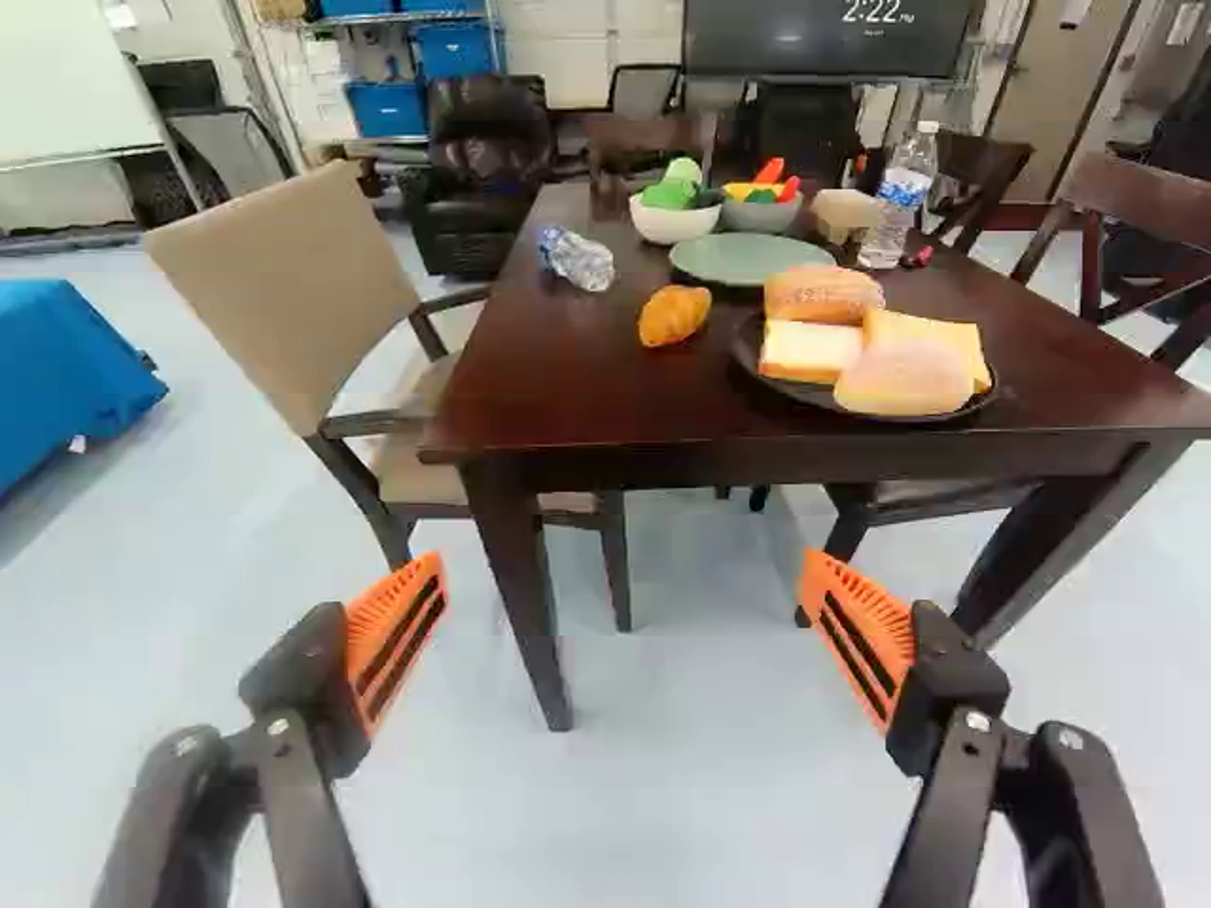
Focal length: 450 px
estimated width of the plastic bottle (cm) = 6.1
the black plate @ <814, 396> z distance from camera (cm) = 40.7
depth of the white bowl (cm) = 75.6
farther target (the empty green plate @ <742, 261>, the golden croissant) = empty green plate
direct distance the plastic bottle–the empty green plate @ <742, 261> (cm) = 27.0
